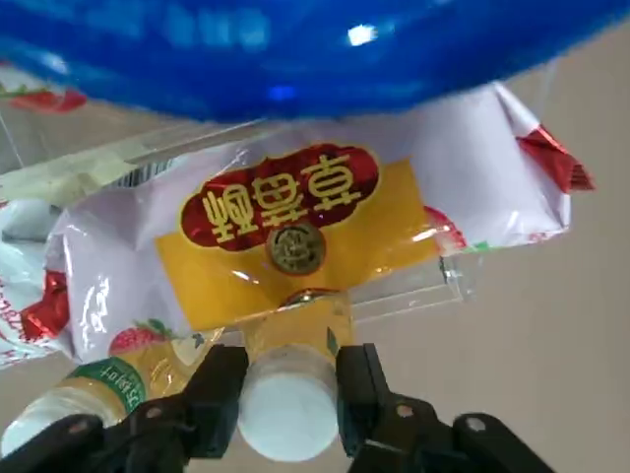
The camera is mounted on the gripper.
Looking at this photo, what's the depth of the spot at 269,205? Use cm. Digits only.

11.5

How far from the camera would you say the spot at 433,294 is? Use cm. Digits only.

30.3

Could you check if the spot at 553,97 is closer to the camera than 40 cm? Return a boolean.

true

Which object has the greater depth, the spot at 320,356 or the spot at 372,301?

spot at 372,301

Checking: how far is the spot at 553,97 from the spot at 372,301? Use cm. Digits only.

19.6

